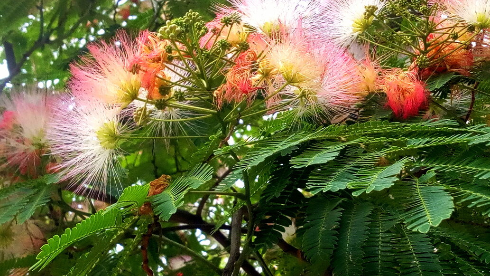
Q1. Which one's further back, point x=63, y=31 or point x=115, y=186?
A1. Point x=63, y=31.

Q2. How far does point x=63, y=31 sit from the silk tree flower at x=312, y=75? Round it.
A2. 30 cm.

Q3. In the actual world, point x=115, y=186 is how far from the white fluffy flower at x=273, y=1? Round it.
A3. 16 cm.

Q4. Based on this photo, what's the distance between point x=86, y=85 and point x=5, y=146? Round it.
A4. 10 cm.

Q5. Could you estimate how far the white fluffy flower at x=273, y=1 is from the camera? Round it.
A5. 49 cm.

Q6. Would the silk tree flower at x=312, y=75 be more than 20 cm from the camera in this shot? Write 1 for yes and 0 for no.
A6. 1

